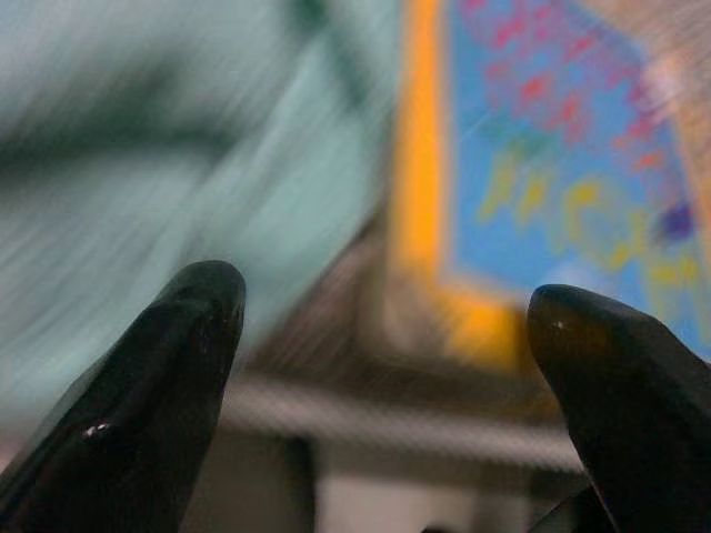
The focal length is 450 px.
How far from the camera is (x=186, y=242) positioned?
0.317ft

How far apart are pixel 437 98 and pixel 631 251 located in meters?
0.080

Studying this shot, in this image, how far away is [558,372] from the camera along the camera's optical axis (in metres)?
0.091

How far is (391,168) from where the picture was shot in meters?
0.116

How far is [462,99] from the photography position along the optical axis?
0.131 meters

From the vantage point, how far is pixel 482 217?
12.0cm

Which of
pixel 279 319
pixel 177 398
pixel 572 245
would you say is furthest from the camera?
pixel 572 245

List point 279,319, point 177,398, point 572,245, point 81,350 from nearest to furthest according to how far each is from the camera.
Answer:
point 177,398, point 81,350, point 279,319, point 572,245

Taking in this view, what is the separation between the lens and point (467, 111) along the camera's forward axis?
0.430 feet

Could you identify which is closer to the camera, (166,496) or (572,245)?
(166,496)

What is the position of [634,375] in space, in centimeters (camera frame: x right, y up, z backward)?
(4.0, -1.6, -6.7)

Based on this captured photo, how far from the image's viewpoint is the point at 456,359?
0.354 ft

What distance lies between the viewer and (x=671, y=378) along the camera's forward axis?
2.48 inches

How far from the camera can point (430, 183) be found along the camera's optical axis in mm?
116

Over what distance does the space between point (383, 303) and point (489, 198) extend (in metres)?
0.044

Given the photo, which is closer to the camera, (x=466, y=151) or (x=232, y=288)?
(x=232, y=288)

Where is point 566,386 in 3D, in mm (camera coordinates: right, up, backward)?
(40, -23, -88)

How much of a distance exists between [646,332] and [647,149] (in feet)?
0.417

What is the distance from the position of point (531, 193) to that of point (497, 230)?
2.1cm

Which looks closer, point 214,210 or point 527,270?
point 214,210

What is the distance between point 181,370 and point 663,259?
15.5cm

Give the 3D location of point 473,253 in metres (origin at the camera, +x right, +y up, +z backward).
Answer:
(0.028, 0.003, -0.115)

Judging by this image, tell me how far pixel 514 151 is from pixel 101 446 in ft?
0.409
